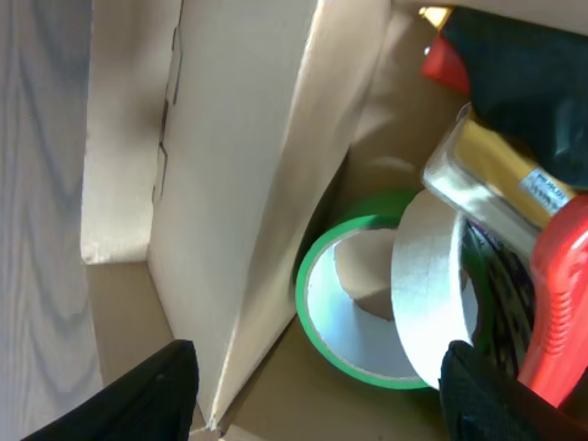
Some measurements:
Estimate, in the real 3D scene, the distance from pixel column 495, row 412 to pixel column 74, row 118. I need it in cm. Just the number.
=> 29.1
Next: pixel column 9, row 277 or pixel column 484, row 150, which is closer to the camera?
=> pixel column 484, row 150
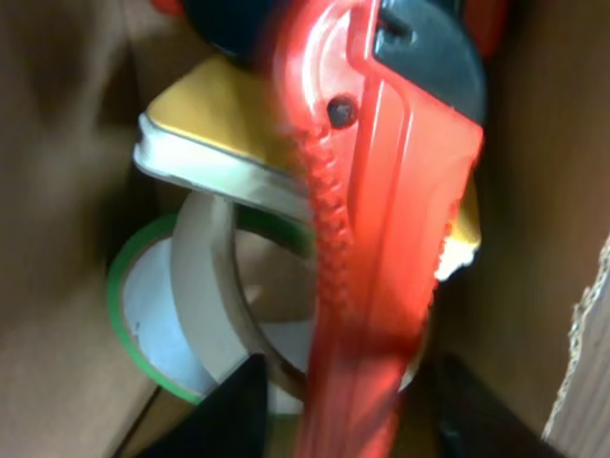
Estimate, in the real 3D scene, the distance from pixel column 366, row 42 to pixel column 88, row 359. I need it in cm. Just the number.
=> 14.3
Next: pixel column 88, row 359 or pixel column 193, row 202, which is closer to the camera?
=> pixel column 193, row 202
